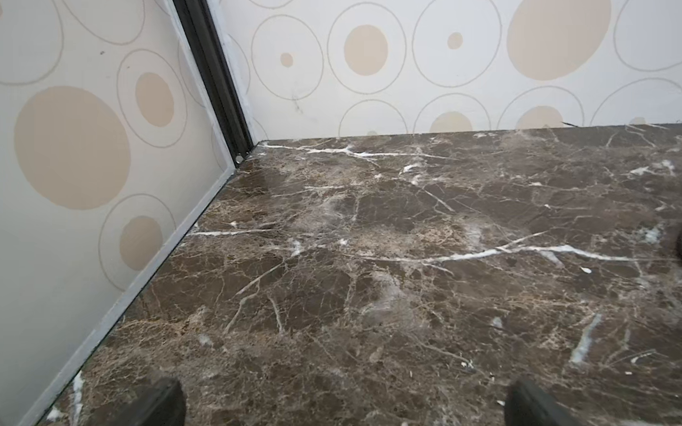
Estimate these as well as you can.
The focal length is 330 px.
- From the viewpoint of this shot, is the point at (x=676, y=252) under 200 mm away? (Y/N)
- N
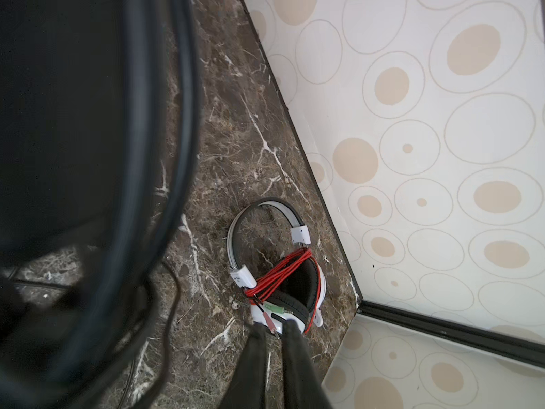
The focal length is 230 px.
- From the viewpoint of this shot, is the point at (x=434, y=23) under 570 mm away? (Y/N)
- Y
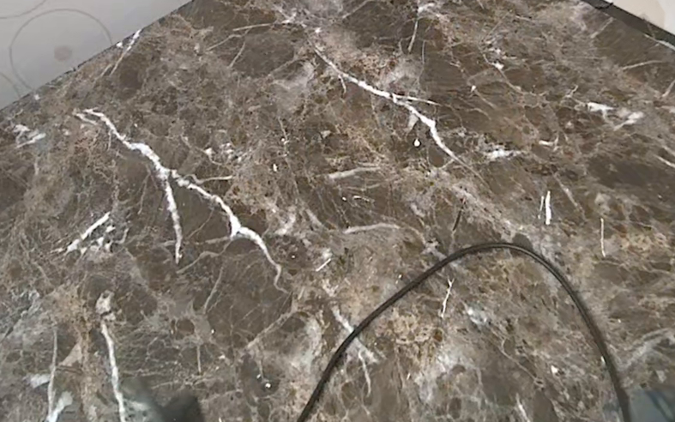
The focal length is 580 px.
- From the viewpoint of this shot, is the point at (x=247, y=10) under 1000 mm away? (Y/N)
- Y
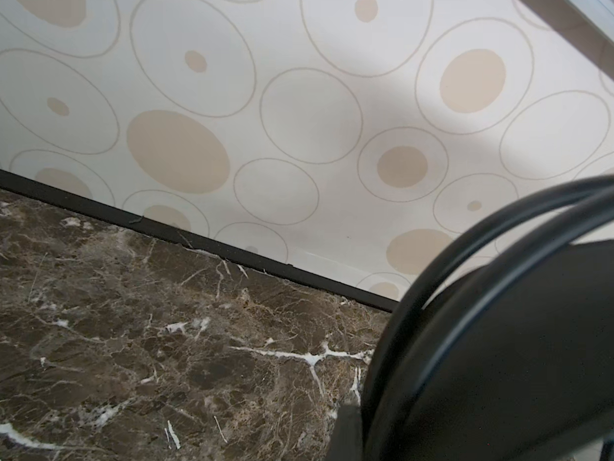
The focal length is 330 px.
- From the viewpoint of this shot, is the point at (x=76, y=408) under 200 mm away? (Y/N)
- N
